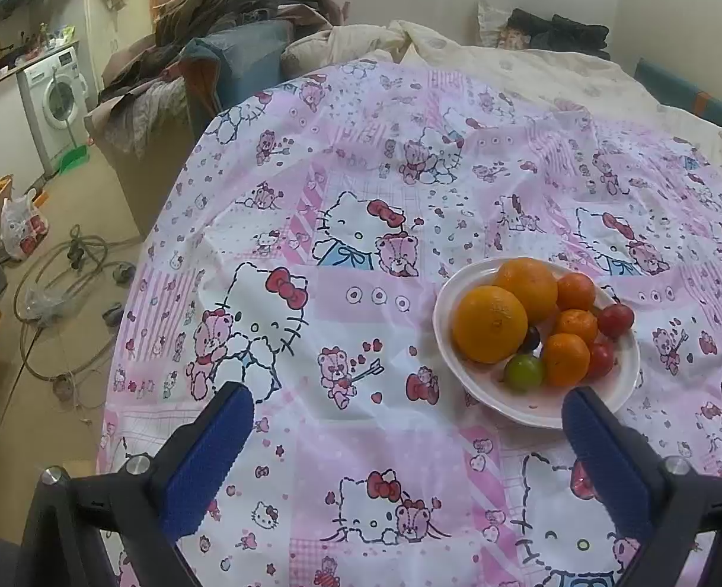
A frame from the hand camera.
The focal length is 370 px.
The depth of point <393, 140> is 0.473 m.
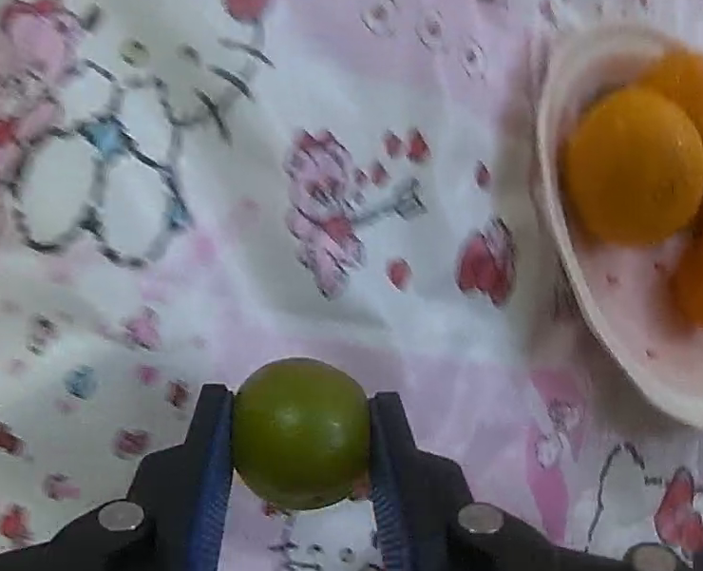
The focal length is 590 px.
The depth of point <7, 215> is 0.146 m.
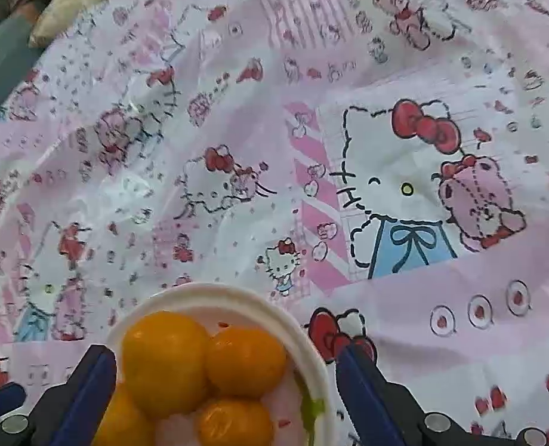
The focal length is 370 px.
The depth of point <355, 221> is 0.229 m.
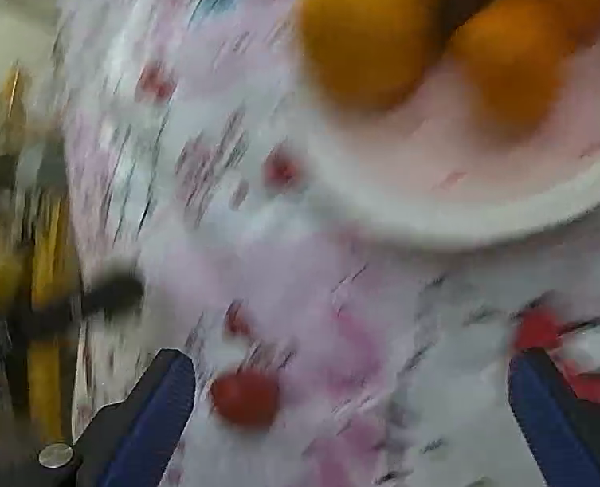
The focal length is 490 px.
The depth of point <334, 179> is 0.202 m.
